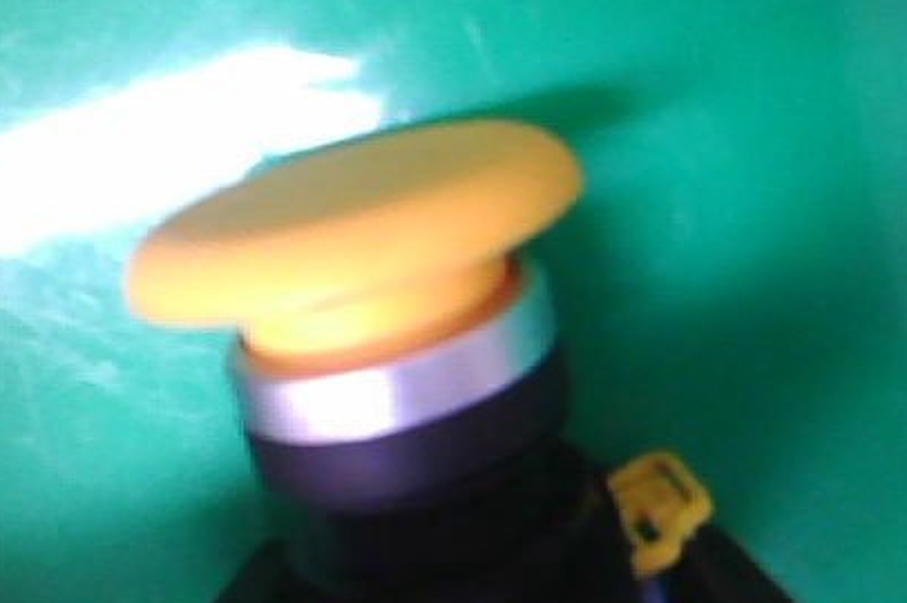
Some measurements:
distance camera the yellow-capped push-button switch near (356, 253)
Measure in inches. 3.4 in
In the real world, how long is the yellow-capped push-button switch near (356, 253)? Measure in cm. 3.9 cm
